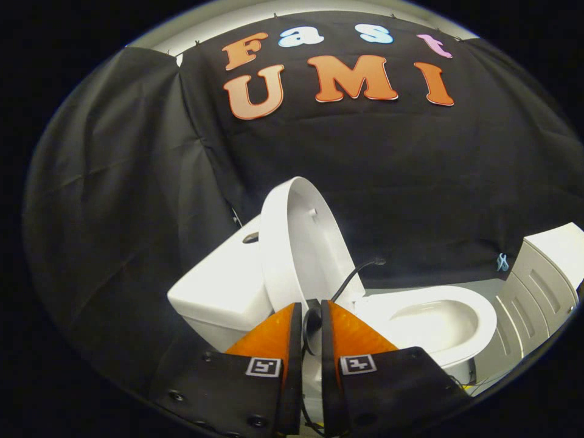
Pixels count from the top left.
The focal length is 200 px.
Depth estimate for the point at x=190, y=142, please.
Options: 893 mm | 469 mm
893 mm
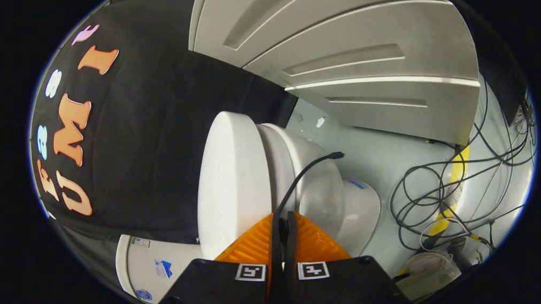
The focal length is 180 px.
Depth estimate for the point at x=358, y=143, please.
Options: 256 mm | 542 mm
542 mm
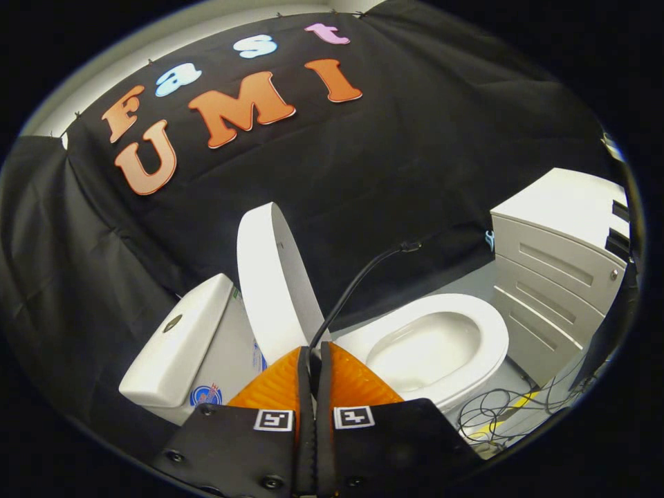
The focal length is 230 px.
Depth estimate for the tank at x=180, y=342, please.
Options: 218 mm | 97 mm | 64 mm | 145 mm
218 mm
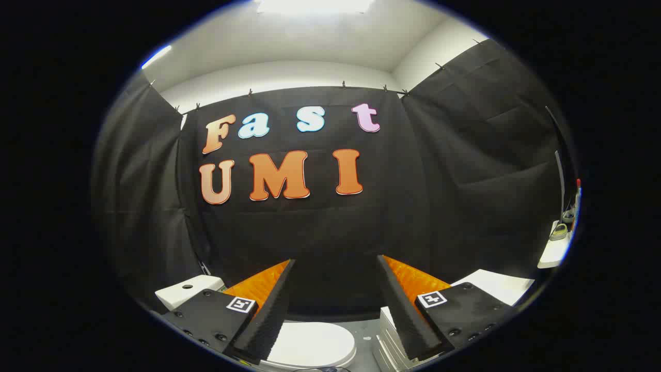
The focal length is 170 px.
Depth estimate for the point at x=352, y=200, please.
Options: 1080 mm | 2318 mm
1080 mm
